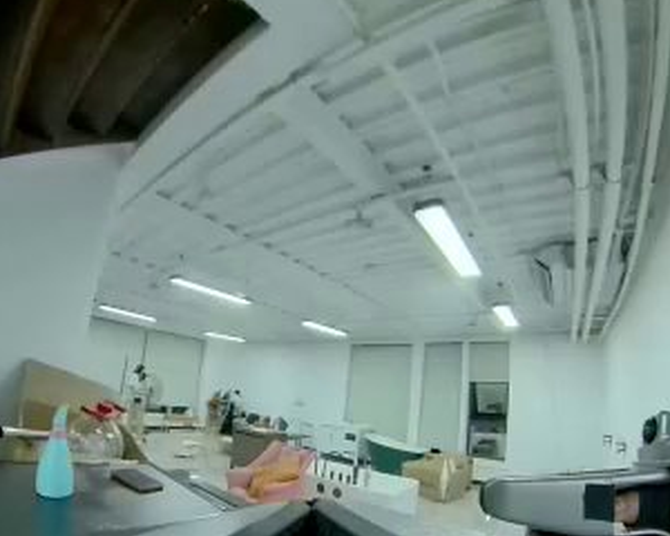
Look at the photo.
**Question:** Less than 3 feet between the lens and the point at (318,83)? Reply YES or NO.
**Answer:** NO

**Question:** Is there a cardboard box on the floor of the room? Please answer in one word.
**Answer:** Yes

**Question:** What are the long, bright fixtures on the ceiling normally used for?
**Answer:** Lighting the room

**Question:** How far into the scene is the point at (197,349), counting from the camera (feet)? Digits only.
**Answer:** 20.4

**Question:** Distance from camera: which is greater, the point at (61,92) or the machine at pixel (27,525)?
**Answer:** point at (61,92)

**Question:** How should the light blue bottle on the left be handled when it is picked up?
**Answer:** Grip it gently around its body and keep it upright.

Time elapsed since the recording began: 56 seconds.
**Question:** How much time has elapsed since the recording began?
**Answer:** A total of 56 seconds has elapsed since the recording began.

